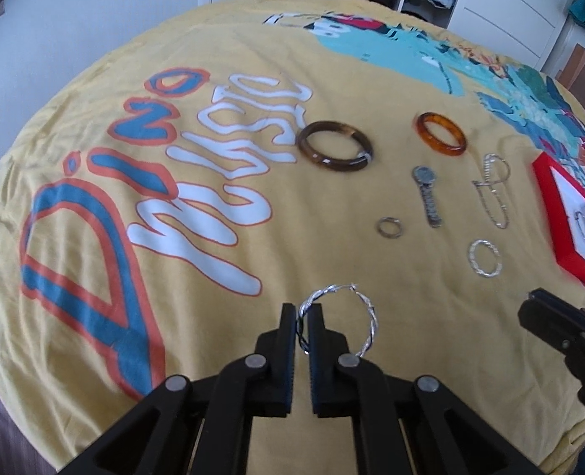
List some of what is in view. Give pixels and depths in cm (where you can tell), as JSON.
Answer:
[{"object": "yellow printed cloth", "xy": [431, 338], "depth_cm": 15.5}, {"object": "twisted silver hoop", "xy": [373, 321]}, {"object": "red tray", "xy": [547, 179]}]

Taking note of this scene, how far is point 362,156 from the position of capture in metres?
0.23

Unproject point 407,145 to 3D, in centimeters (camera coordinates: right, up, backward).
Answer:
(13.0, 10.5, -25.9)

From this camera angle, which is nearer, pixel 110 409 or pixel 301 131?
pixel 110 409

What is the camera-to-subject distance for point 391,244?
192 mm

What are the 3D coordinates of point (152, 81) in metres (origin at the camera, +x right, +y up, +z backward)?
(-0.211, 0.232, -0.290)

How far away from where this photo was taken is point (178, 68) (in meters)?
0.31

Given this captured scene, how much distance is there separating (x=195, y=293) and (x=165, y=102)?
0.25 m

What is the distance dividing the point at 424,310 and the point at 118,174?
27.8 cm

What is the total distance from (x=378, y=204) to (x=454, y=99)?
0.33 meters

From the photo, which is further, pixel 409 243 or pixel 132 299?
pixel 409 243

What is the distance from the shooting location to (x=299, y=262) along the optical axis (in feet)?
0.57

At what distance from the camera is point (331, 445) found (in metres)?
0.12

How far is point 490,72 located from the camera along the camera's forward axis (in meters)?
0.52

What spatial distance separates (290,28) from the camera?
16.94 inches

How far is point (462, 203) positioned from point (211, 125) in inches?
10.70

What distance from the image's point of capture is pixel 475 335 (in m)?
0.16
